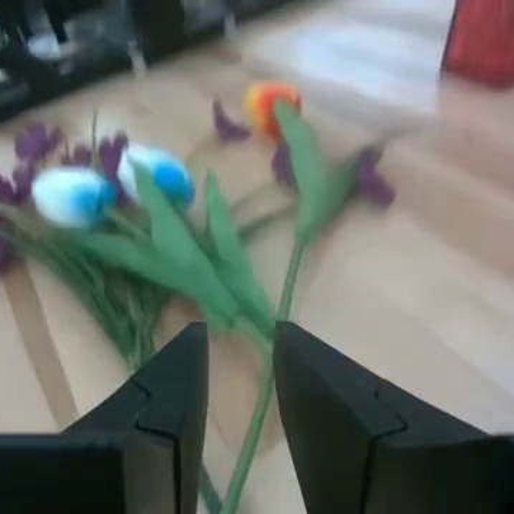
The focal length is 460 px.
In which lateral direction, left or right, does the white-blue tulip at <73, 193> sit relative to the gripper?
left
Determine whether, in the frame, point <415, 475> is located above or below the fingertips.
below
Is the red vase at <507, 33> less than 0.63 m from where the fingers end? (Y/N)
Y
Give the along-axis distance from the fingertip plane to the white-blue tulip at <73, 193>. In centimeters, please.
about 14.2 cm
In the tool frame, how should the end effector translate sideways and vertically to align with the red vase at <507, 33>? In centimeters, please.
17.8 cm right, 8.6 cm up
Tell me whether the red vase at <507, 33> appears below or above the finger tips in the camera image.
above
